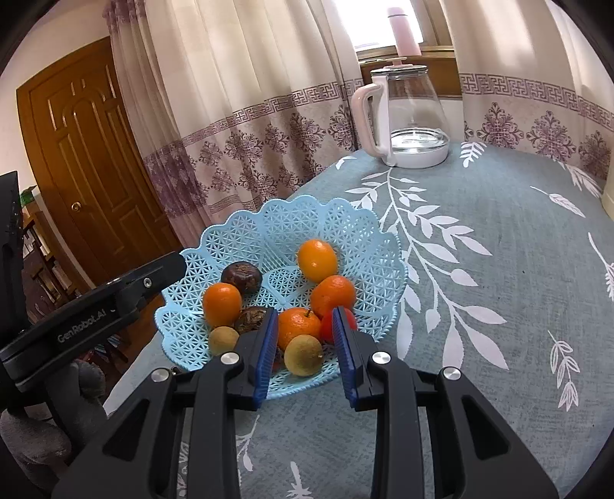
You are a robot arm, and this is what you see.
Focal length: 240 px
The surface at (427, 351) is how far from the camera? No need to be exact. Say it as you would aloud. Fifteen centimetres
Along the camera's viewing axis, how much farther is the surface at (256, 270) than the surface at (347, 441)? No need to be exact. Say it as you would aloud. Twelve centimetres
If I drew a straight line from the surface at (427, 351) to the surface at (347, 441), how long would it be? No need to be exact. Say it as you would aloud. Nine centimetres
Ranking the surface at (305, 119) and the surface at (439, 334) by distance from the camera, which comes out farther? The surface at (305, 119)
